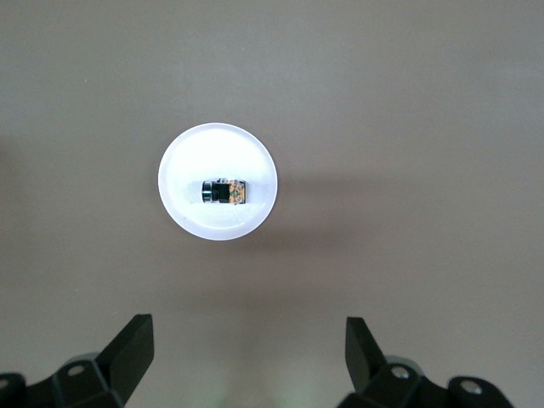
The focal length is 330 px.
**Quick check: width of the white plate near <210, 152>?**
18.4 cm

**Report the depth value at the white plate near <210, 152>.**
51.1 cm

